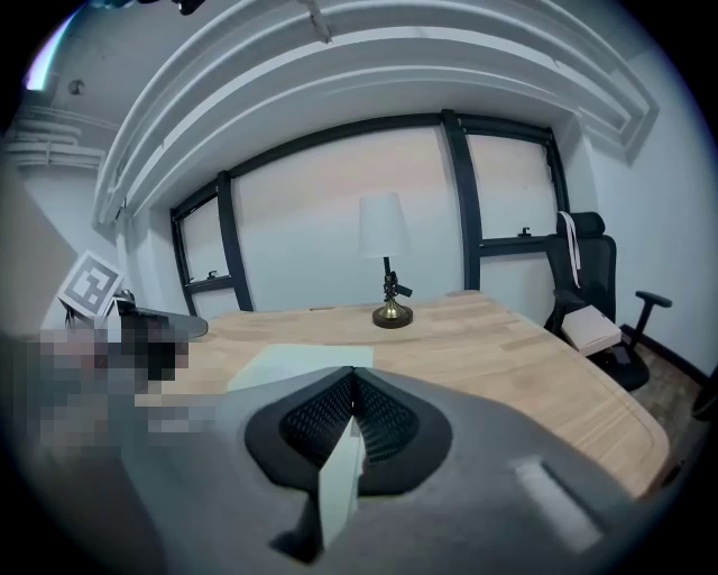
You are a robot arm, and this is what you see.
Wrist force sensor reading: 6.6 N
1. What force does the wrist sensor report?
6.6 N
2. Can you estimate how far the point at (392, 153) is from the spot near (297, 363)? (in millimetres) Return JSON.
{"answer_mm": 1158}
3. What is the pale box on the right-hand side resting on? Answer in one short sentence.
The pale box is resting on the seat of a black office chair.
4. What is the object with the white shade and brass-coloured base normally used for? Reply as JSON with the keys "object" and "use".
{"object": "table lamp", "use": "lighting a room or desk"}
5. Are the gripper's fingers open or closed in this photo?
Closed, with the tips together
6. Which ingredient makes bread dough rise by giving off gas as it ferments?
Yeast
